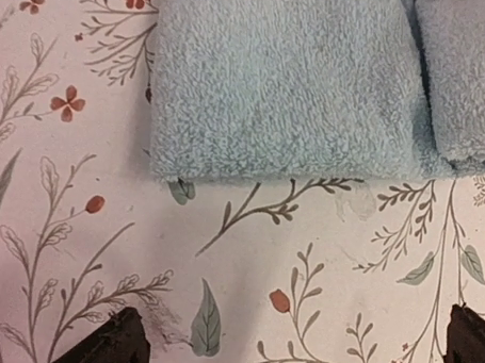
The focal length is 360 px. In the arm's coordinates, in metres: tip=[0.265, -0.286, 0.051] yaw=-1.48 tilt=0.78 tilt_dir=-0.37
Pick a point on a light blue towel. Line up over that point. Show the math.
Light blue towel: pixel (288, 68)
Spot straight below the gripper: (247, 302)
Error right in the image ≈ 0.011 m
Error up in the image ≈ 0.096 m
Image right, in the arm's axes = (cos(yaw), sin(yaw)) = (cos(-1.48), sin(-1.48)) = (0.091, -0.996)
Image up, in the arm's axes = (-sin(yaw), cos(yaw)) = (0.996, 0.091)
Move = error right * image right + error up * image up = 0.011 * (0.091, -0.996) + 0.096 * (0.996, 0.091) = (0.097, -0.002) m
Goal = tip + move = (0.265, -0.286) + (0.097, -0.002) = (0.362, -0.288) m
Length of the move = sqrt(0.097^2 + (-0.002)^2) = 0.097 m
Already lined up (within 0.02 m)? 0.097 >= 0.02, so no
